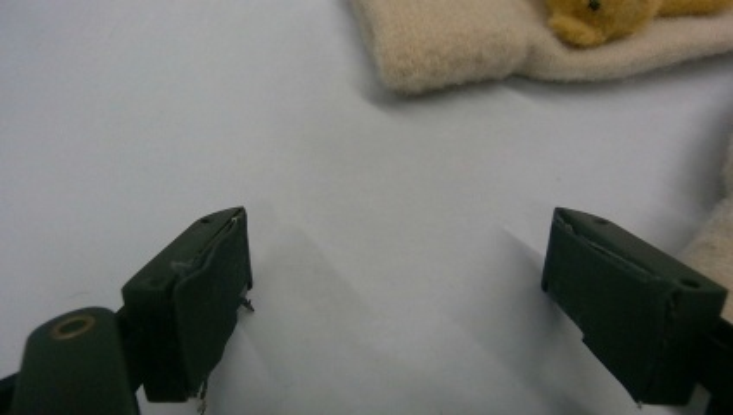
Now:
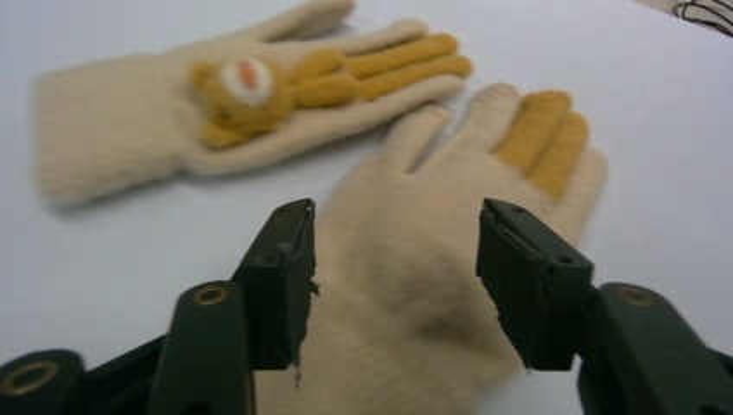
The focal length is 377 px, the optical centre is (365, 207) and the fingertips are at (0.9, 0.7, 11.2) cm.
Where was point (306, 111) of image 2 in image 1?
[669, 19]
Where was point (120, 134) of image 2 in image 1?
[472, 15]
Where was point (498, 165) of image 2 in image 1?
out of view
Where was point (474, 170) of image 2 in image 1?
out of view
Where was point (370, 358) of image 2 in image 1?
out of view
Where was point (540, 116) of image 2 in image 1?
out of view
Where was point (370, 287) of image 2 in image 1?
out of view
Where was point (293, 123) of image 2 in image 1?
[654, 31]
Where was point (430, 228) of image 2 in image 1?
out of view
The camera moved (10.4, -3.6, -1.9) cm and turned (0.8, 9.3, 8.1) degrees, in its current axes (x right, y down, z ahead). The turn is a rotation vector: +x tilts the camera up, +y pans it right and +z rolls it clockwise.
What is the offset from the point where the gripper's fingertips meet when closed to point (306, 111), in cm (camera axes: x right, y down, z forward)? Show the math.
Same point in image 1: (669, 19)
Lens distortion: small
Without the rotation = (669, 19) rotated by (-0.8, -9.3, -8.1) degrees = (553, 11)
Parallax in x = 553 - 306 = 247 px
Pixels from centre = 553 - 365 = 188 px
Depth = (focal length * move right - pixels from centre * move ahead) / parallax = (377 * 10.4 - 188 * (-1.9)) / 247 = (3920.8 - (-357.2)) / 247 = 4278 / 247 = 17.3 cm
Right of the camera = (x - centre x) * depth / focal length = (306 - 365) * 17.3 / 377 = -2.7 cm
Down from the camera = (y - centre y) * depth / focal length = (111 - 207) * 17.3 / 377 = -4.4 cm
From the fingertips = (right, down, depth) - fingertips = (-2.7, -4.4, 17.3) - (0.9, 0.7, 11.2) = (-3.6, -5.1, 6.1) cm
Between the fingers? no
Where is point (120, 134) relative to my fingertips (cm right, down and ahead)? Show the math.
Same point in image 1: (472, 15)
Lens distortion: small
Without the rotation = (472, 15) rotated by (-0.8, -9.3, -8.1) degrees = (381, 18)
Parallax in x = 381 - 120 = 261 px
Pixels from centre = 381 - 365 = 16 px
Depth = (focal length * move right - pixels from centre * move ahead) / parallax = (377 * 10.4 - 16 * (-1.9)) / 261 = (3920.8 - (-30.4)) / 261 = 3951.2 / 261 = 15.1 cm
Right of the camera = (x - centre x) * depth / focal length = (120 - 365) * 15.1 / 377 = -9.8 cm
Down from the camera = (y - centre y) * depth / focal length = (134 - 207) * 15.1 / 377 = -2.9 cm
From the fingertips = (right, down, depth) - fingertips = (-9.8, -2.9, 15.1) - (0.9, 0.7, 11.2) = (-10.7, -3.6, 3.9) cm
Between the fingers? no
